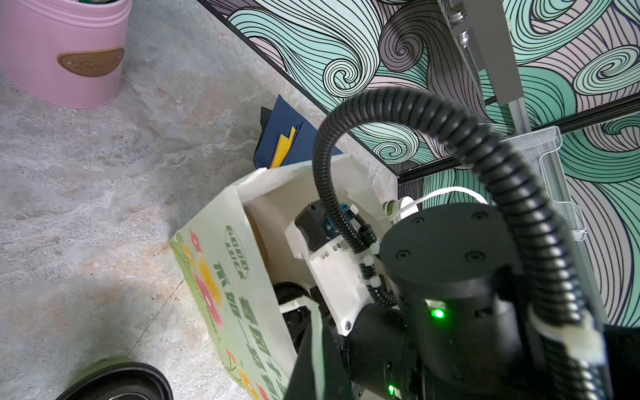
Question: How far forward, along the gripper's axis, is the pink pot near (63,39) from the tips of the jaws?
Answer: ~17.8 cm

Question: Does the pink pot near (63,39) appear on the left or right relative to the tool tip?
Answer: left

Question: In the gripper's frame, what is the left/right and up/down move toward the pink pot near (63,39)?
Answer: left by 21.7 cm; up by 12.2 cm

